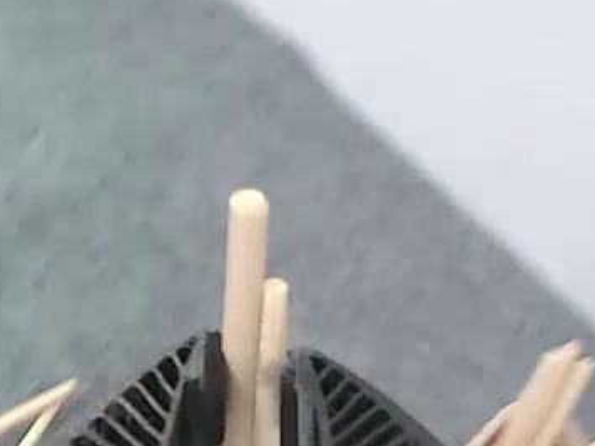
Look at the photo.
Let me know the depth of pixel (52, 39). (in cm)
Around 45.7 cm
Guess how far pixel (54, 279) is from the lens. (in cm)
Around 37.1 cm
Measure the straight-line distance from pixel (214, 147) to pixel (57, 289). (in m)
Around 0.128 m
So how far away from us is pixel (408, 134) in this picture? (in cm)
Around 48.2 cm
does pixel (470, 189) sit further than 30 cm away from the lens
Yep
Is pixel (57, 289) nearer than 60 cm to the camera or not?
Yep
